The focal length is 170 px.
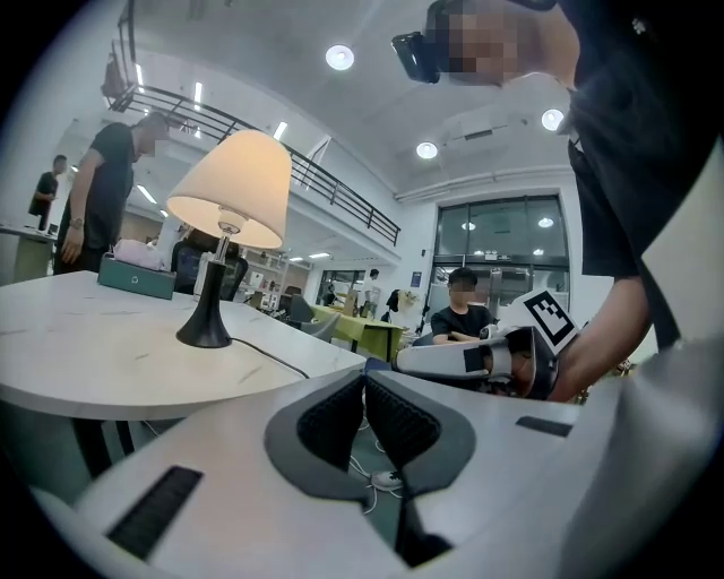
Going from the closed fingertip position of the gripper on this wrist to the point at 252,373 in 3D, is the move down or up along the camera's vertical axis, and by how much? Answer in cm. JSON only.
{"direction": "down", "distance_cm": 5.5}

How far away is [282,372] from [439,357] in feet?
0.662

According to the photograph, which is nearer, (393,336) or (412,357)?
(412,357)

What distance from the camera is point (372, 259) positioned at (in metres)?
5.341

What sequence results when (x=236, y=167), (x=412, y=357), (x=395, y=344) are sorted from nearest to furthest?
(x=412, y=357), (x=236, y=167), (x=395, y=344)

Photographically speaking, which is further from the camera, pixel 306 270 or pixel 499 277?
pixel 306 270

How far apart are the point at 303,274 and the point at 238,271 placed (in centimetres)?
529.2

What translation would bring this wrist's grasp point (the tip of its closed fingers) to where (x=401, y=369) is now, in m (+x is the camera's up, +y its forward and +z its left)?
(-0.019, 0.036, -0.027)

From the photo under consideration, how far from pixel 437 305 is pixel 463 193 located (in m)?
3.259

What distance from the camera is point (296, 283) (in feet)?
19.590

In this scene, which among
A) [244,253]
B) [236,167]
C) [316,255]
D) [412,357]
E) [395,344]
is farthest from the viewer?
[316,255]

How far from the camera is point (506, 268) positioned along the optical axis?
336.0 centimetres

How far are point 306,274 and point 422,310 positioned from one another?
4262mm

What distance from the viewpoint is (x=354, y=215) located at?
415.8 centimetres

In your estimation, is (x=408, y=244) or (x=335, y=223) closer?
(x=335, y=223)

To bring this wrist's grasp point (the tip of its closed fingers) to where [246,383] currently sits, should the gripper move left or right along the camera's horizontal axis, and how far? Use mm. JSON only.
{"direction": "left", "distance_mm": 139}

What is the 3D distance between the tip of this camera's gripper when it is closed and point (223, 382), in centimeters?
16.8

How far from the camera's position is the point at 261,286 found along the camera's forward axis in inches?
120.67

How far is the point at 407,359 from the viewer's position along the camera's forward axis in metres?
0.148

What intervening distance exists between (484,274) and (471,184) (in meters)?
2.515

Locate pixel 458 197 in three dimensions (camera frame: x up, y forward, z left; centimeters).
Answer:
(260.9, 413.7, -272.5)

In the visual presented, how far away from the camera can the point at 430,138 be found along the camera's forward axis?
131.52 inches

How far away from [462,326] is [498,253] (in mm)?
3814

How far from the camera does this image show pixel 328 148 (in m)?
3.552

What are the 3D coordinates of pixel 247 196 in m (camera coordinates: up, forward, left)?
(0.122, 0.183, 0.150)

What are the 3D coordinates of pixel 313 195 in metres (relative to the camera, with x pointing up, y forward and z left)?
(1.887, 3.106, 0.965)

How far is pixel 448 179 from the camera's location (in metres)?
4.156
